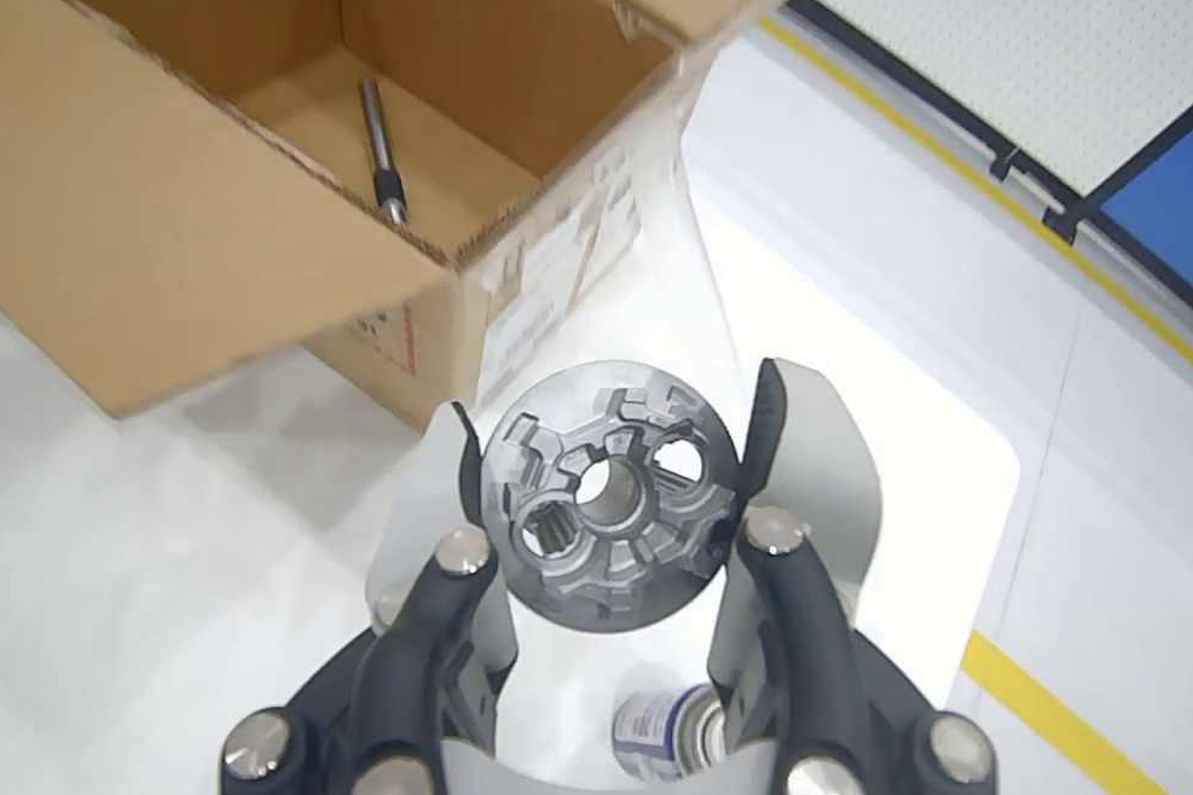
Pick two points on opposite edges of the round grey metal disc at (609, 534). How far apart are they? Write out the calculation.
Real size ≈ 5.1 cm
Edge pixels: (609, 361), (609, 631)
Size in the image = 631 - 361 = 270 px
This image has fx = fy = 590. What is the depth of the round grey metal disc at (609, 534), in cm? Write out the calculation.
Depth = focal length × real size / size in the image = 590 × 5.1 / 270 = 11.1 cm
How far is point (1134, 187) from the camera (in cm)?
174.0
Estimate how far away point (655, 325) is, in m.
0.425
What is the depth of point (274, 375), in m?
0.336
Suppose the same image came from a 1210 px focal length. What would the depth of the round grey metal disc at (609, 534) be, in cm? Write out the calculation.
Depth = focal length × real size / size in the image = 1210 × 5.1 / 270 = 22.9 cm
